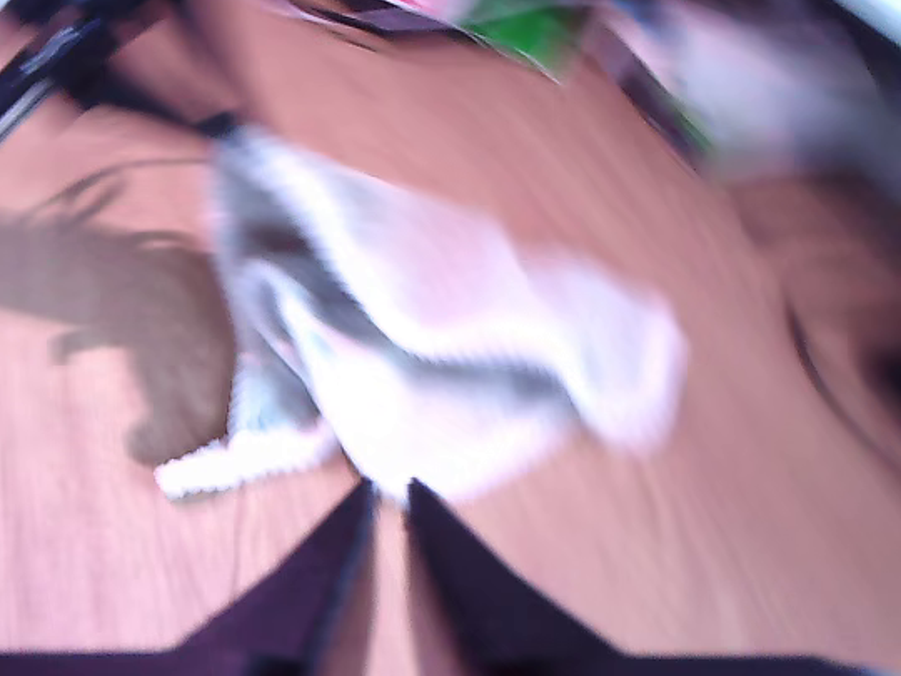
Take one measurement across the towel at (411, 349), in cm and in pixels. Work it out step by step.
Physical span: about 22.4 cm
Endpoints: (232, 316), (678, 399)
Span in the image = sqrt((678 - 232)^2 + (399 - 316)^2) = 454 px
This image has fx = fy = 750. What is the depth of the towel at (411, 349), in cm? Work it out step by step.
Depth = focal length * physical span / span in the image = 750 * 22.4 / 454 = 37.0 cm
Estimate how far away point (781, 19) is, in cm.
57.2
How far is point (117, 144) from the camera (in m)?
0.460
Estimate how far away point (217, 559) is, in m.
0.287
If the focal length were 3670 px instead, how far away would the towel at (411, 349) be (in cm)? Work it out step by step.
Depth = focal length * physical span / span in the image = 3670 * 22.4 / 454 = 181.1 cm
